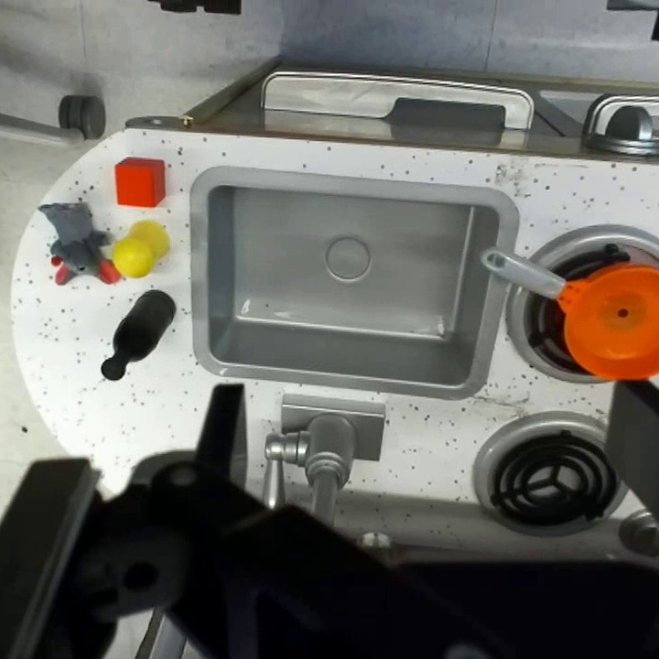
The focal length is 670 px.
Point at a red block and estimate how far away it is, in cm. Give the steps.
Pixel: (140, 190)
Opposite edges: (115, 182), (164, 182)
Span in pixels = 164 - 115 = 49 px
Actual span ≈ 3.5 cm
Depth = focal length · actual span / span in pixels = 670 · 3.5 / 49 = 47.9 cm
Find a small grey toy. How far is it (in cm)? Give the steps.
Pixel: (80, 259)
Opposite edges: (51, 250), (108, 237)
Span in pixels = √((108 - 51)² + (250 - 237)²) = 58 px
Actual span ≈ 4.5 cm
Depth = focal length · actual span / span in pixels = 670 · 4.5 / 58 = 52.0 cm
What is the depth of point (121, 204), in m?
0.50
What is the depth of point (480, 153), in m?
0.48
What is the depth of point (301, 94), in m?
0.60
